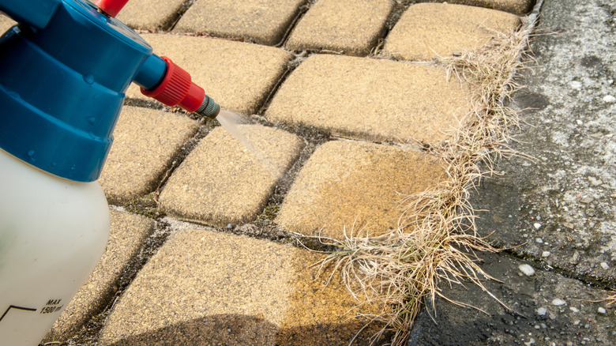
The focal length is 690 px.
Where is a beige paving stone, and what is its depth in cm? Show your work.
Location: (371, 99)
Edges: (276, 94), (469, 105)
Span in the image = √((469 - 276)² + (105 - 94)²) = 193 px
True span ≈ 16.0 cm
Depth = focal length · true span / span in the image = 690 · 16.0 / 193 = 57.2 cm
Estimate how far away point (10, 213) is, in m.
0.291
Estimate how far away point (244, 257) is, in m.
0.461
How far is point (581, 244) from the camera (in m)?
0.449
